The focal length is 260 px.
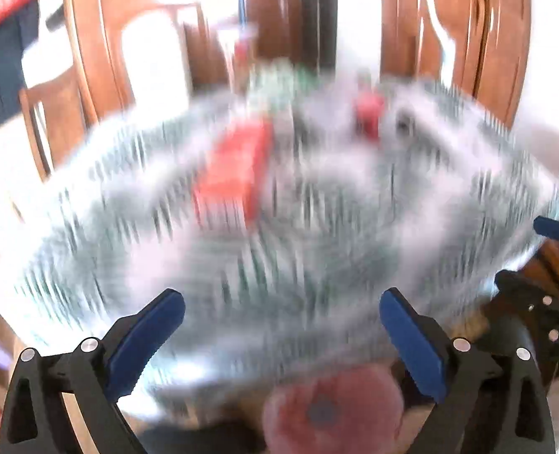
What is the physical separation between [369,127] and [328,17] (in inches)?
11.70

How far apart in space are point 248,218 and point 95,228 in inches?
6.17

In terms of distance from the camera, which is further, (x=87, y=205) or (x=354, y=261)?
(x=87, y=205)

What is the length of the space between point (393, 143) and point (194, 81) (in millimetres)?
445

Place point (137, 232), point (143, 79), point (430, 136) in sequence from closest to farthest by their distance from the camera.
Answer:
point (137, 232) < point (430, 136) < point (143, 79)

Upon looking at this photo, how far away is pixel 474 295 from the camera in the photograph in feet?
0.955

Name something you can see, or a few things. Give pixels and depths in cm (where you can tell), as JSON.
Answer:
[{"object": "leaf-print tablecloth", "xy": [319, 217], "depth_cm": 19.3}, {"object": "chair", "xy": [40, 116]}, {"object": "pink bag", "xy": [331, 426], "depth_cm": 56.4}, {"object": "red packet", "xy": [232, 175], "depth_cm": 18.4}]

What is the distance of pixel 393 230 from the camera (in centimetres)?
17.9

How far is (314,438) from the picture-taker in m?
0.541

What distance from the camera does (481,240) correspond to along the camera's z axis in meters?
0.175

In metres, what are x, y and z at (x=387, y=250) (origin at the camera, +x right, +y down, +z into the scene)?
(0.075, 0.017, 0.167)

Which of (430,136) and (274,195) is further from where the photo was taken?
(430,136)

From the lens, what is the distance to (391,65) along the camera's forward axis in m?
0.535

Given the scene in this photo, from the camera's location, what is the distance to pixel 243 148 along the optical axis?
21.3cm

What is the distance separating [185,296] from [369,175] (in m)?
0.189

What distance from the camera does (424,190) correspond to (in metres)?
0.211

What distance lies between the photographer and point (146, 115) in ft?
1.237

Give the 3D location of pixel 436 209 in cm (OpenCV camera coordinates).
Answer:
(13.6, -1.4, 19.2)
